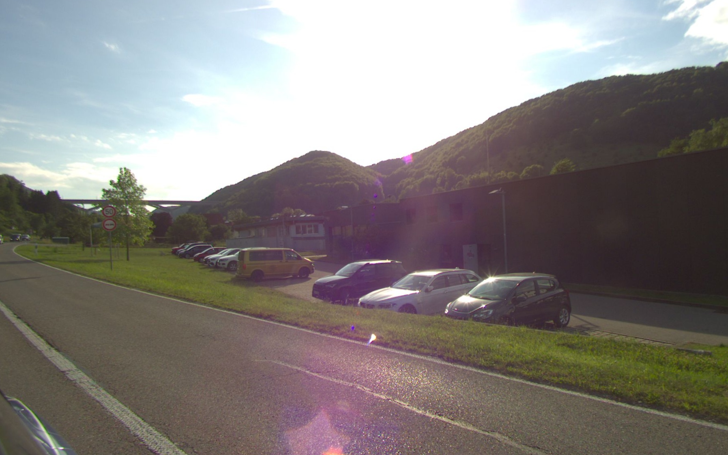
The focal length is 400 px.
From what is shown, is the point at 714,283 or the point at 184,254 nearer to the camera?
the point at 714,283

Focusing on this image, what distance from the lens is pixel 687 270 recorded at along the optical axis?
16.6 m

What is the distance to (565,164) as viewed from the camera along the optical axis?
52.7 m

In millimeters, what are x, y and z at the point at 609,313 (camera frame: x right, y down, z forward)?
(8000, 2730, 13134)

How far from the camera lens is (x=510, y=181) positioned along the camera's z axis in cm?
2384

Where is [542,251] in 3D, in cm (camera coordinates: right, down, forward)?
(987, 130, 2232)

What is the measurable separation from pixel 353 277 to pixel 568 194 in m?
12.5

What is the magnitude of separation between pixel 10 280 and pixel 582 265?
2468cm

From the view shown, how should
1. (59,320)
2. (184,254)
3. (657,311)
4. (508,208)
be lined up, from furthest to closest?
(184,254)
(508,208)
(657,311)
(59,320)

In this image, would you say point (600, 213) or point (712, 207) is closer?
point (712, 207)

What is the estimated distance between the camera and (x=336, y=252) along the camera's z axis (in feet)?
126

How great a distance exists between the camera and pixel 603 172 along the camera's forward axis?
19.4 metres

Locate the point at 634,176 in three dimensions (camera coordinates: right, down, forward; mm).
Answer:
(12205, -2238, 18261)

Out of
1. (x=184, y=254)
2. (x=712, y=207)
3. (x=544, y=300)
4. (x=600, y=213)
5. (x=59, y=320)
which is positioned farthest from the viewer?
(x=184, y=254)

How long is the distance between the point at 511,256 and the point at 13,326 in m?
22.6

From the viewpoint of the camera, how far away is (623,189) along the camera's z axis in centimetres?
1870

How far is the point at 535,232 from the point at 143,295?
19.6m

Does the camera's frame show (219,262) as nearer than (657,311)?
No

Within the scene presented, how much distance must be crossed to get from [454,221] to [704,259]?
14428 mm

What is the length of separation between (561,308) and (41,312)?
40.6 feet

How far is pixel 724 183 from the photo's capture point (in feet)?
50.9

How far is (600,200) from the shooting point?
19507 mm

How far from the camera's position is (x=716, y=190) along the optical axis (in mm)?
15765
